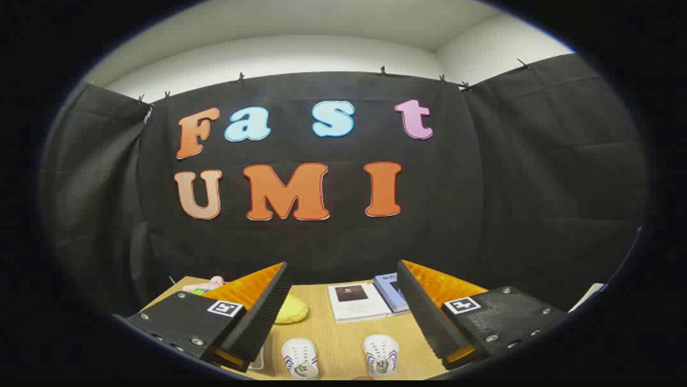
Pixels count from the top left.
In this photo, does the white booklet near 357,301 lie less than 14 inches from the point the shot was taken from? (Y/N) N
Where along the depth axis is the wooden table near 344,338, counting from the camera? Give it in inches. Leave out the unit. 18.3
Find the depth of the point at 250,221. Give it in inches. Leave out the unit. 32.5
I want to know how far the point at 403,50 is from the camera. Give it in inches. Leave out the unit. 61.8
